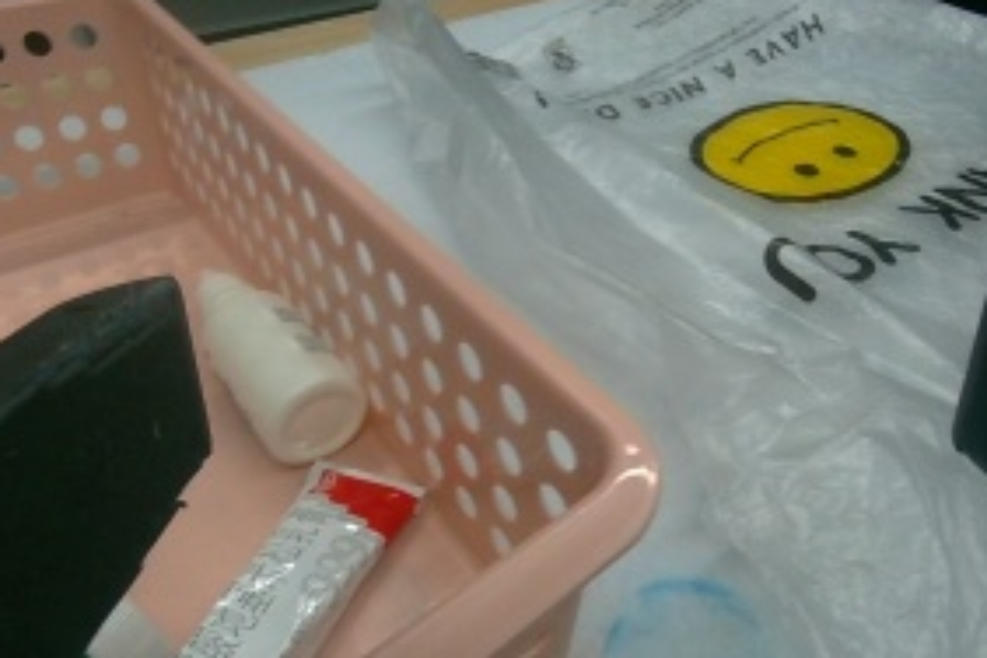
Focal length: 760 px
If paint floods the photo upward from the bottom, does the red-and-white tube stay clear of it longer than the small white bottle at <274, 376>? No
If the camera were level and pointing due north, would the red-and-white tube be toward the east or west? West
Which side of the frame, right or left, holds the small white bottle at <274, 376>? Left
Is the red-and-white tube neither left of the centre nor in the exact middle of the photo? No
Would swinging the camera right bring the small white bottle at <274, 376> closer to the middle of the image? No
